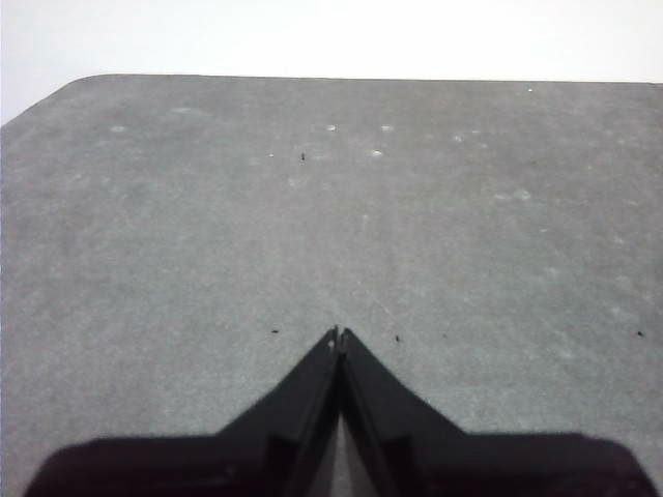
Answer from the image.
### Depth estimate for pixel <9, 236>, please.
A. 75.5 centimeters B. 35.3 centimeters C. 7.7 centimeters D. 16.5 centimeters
B

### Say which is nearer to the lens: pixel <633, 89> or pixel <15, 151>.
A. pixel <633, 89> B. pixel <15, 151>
B

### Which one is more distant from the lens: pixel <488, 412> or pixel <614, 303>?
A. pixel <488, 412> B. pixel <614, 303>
B

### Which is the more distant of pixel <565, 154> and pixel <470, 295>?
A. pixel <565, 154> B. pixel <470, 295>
A

